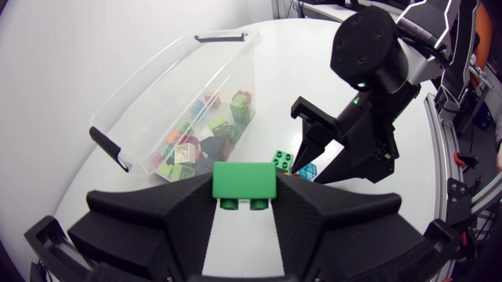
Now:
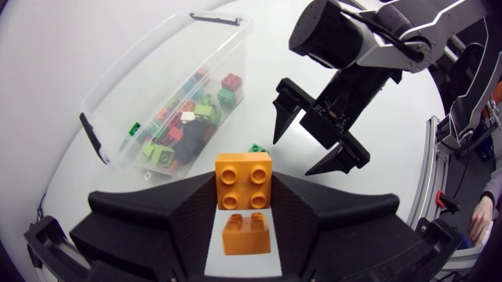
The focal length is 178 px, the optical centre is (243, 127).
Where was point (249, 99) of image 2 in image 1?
[260, 115]
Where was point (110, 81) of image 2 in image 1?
[119, 100]
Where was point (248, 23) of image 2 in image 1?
[254, 35]
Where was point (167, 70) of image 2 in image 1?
[175, 94]
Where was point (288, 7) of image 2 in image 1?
[275, 33]
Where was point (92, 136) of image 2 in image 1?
[107, 145]
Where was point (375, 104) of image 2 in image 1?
hidden
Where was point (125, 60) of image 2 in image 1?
[134, 80]
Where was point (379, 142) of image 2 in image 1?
hidden
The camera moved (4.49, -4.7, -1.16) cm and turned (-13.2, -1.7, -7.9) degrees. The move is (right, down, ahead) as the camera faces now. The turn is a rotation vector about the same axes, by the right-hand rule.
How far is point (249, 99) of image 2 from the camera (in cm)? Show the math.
Same point in image 1: (260, 115)
Lens distortion: small
Corrected for the turn = (260, 115) rotated by (13.2, 1.7, 7.9) degrees = (271, 75)
Parallax in y = 75 - 99 = -24 px
Pixels from centre = 75 - 127 = -52 px
Depth = (focal length × move down - pixels from centre × move ahead) / parallax = (178 × (-4.7) - (-52) × (-1.16)) / (-24) = (-836.6 - 60.32) / (-24) = -896.92 / (-24) = 37.4 cm
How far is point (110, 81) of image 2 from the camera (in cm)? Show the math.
Same point in image 1: (119, 100)
Lens distortion: too large to triangulate
Depth ≈ 24.1 cm
